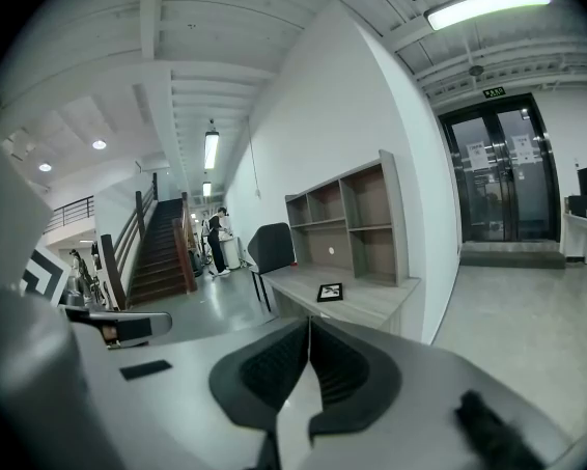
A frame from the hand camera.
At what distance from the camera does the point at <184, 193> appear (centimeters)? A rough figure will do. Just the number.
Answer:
382
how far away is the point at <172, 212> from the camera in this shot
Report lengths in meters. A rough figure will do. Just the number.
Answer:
3.50
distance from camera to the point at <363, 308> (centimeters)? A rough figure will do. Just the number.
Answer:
51
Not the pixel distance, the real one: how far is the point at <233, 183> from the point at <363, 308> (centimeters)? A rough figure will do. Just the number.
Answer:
370
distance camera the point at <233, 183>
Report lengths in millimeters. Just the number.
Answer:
3483
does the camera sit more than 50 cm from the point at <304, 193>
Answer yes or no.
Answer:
yes
